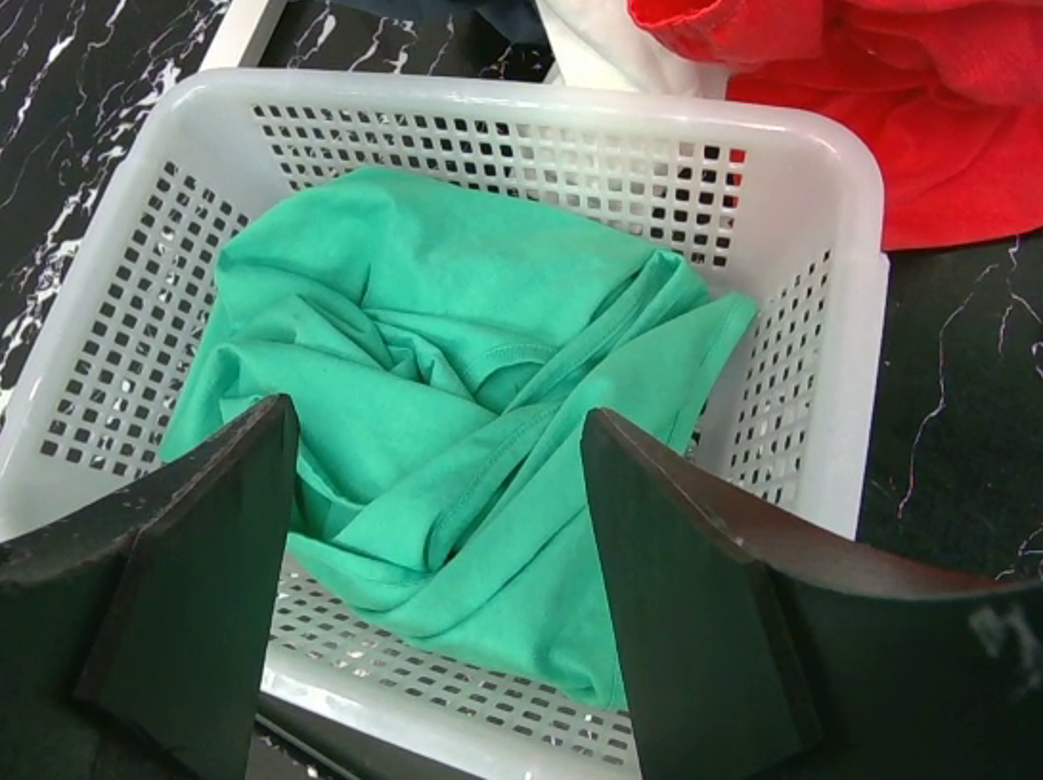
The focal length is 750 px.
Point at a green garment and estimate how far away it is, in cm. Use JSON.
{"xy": [443, 329], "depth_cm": 33.5}
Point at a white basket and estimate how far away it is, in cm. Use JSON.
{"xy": [766, 195], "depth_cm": 32.0}
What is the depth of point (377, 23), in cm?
51.7
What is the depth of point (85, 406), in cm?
36.7
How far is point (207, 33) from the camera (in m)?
0.56
